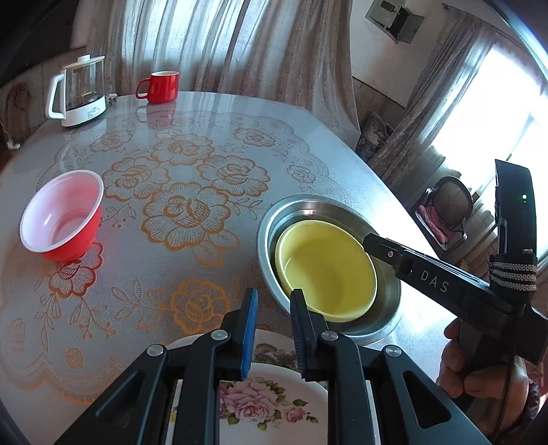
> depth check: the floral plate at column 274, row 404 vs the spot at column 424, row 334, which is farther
The spot at column 424, row 334, by depth.
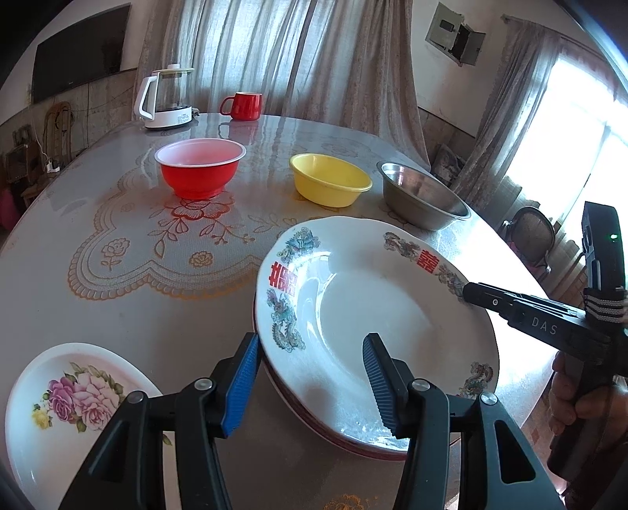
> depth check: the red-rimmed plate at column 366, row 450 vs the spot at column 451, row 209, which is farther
The spot at column 451, row 209, by depth.
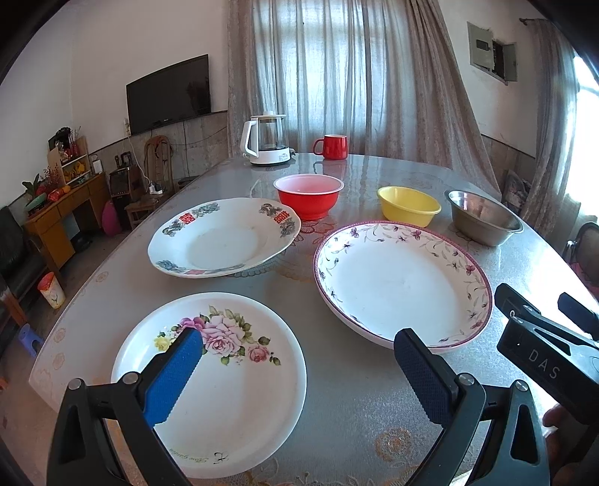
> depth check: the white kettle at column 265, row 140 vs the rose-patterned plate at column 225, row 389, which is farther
The white kettle, by depth.
